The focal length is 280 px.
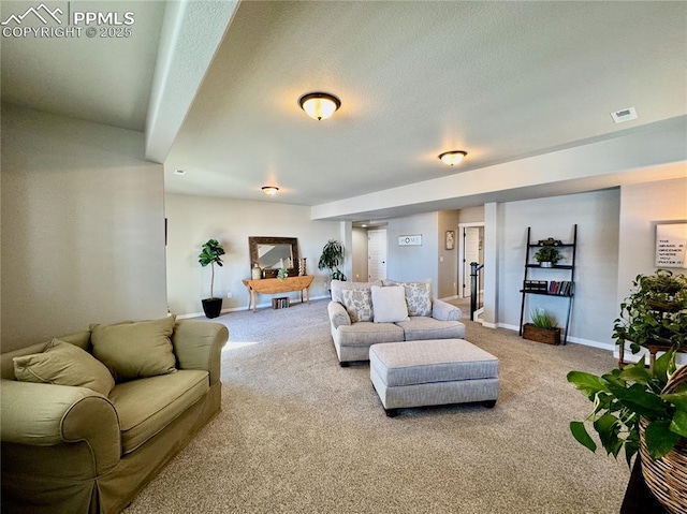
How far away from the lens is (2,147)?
2031mm

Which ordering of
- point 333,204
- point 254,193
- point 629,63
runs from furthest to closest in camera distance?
point 333,204 → point 254,193 → point 629,63

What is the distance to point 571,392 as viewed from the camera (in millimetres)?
2514

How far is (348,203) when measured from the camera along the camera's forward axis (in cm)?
608

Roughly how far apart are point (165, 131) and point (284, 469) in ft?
7.98

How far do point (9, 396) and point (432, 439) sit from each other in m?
2.32

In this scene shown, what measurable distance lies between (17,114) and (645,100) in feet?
15.4

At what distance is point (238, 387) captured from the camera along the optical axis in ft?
8.72

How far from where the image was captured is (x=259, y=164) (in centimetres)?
355

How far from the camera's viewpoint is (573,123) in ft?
7.97

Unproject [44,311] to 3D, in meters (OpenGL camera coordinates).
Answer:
(-2.36, -0.43, -2.19)

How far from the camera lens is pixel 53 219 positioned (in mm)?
2213

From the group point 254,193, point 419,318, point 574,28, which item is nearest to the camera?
point 574,28

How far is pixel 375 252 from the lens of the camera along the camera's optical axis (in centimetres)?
927

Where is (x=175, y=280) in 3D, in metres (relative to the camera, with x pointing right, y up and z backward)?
(-3.29, -0.46, -5.45)

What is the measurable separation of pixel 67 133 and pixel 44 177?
41 cm

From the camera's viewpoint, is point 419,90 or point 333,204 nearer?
point 419,90

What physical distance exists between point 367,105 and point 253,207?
15.6ft

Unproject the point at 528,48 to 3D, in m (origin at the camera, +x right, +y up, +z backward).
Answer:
(1.03, 1.15, -1.54)

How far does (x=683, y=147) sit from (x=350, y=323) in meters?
3.46

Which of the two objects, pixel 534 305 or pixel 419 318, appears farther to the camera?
pixel 534 305

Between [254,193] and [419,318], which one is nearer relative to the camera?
[419,318]

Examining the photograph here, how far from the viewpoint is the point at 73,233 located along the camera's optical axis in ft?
7.54
